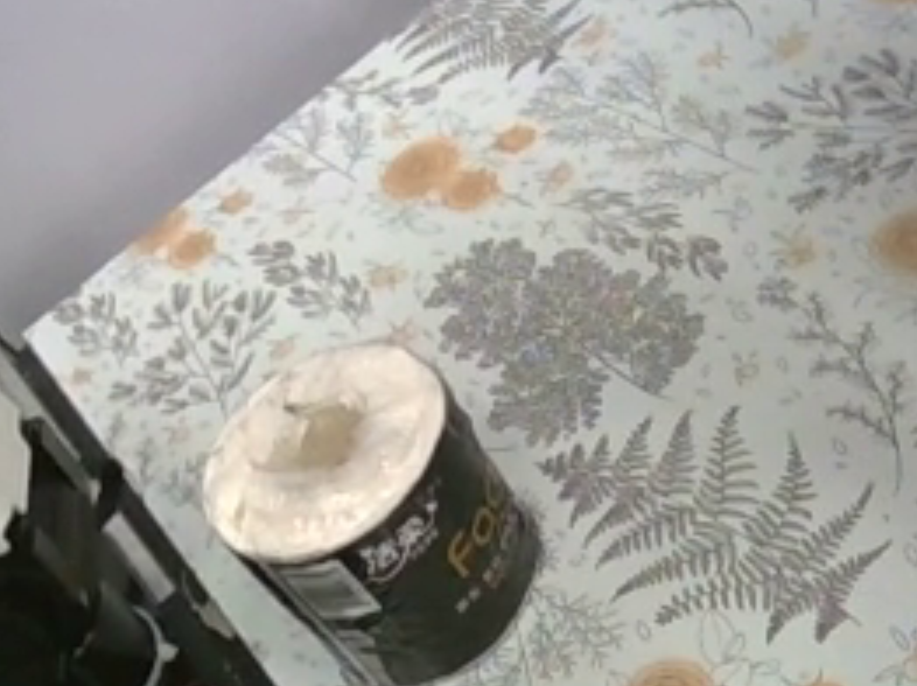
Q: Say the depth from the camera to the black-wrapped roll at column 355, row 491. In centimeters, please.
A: 49.1cm
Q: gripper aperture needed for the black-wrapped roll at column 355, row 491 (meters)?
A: 0.095m
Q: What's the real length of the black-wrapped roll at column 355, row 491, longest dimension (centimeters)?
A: 13.6cm
